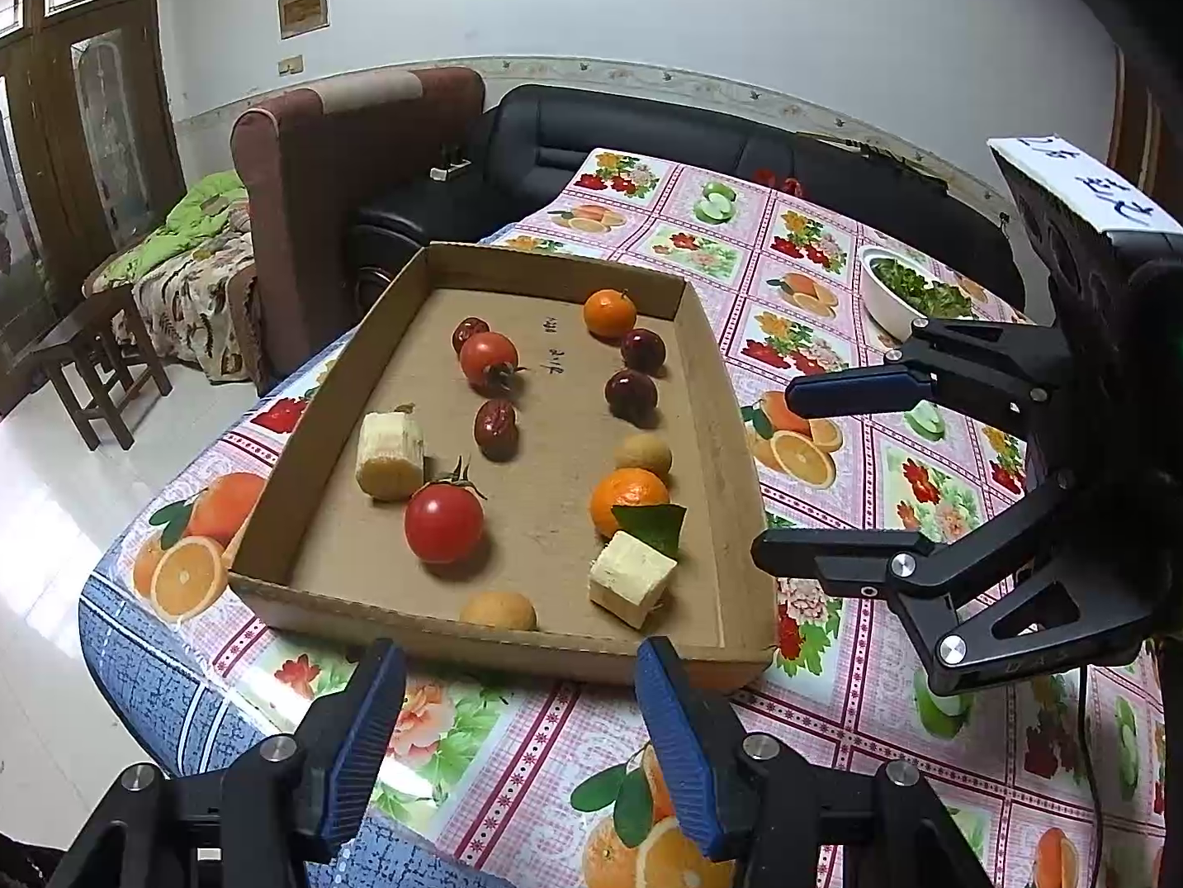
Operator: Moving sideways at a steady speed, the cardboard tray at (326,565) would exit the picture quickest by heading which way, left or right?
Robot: left
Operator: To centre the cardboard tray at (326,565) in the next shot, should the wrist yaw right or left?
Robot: left
